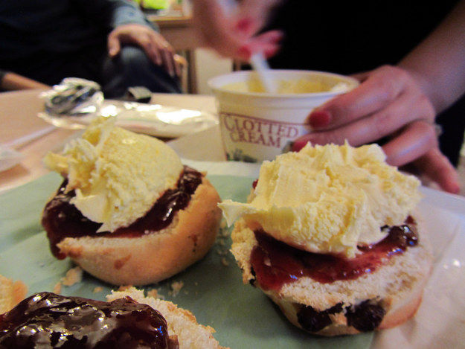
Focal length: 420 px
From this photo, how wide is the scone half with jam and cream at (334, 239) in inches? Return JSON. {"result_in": 2.8}
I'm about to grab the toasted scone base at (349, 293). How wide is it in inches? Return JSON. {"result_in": 2.4}
